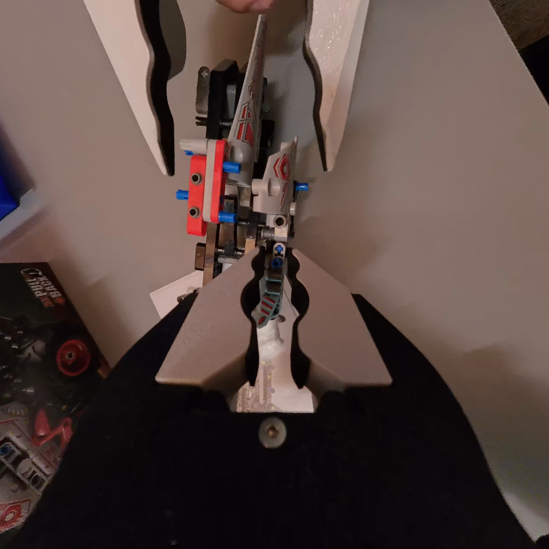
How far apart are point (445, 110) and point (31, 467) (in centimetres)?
38.9

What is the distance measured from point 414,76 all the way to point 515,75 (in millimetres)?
70

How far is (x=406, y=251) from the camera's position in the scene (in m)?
0.191

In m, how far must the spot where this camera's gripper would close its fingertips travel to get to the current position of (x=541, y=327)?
0.220

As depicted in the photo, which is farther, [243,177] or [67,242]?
[67,242]

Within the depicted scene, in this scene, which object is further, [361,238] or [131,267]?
[131,267]

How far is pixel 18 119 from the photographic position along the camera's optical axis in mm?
224

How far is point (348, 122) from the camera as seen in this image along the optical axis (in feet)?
0.615

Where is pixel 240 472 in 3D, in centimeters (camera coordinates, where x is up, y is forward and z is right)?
(-3.8, 4.4, -0.7)

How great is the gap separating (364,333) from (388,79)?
0.688 feet

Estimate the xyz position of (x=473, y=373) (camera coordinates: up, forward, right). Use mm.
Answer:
(-83, 191, 165)

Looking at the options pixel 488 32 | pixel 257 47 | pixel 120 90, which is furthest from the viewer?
pixel 120 90

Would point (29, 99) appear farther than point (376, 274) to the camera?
Yes

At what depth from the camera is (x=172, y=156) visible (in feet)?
0.412

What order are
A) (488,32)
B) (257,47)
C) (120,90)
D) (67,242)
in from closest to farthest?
(257,47) < (488,32) < (120,90) < (67,242)

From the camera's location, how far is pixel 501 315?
185 millimetres

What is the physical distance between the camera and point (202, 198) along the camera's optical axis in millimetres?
115

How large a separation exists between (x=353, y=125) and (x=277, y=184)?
122 millimetres

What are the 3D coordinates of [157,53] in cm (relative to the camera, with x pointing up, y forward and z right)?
(9.0, 9.4, -4.8)

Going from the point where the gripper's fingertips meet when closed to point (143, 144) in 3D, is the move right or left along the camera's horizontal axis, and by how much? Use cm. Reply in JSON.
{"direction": "left", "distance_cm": 12.0}

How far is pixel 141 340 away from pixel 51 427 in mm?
181

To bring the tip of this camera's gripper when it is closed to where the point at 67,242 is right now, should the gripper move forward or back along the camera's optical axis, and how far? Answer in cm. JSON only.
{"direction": "forward", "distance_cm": 7.7}

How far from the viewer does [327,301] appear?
0.093 m

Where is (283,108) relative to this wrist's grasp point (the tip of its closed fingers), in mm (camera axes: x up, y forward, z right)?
(125, 40, 8)

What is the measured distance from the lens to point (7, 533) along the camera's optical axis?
0.132m

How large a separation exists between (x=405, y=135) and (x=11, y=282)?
349 mm

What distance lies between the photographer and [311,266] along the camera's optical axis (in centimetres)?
11.3
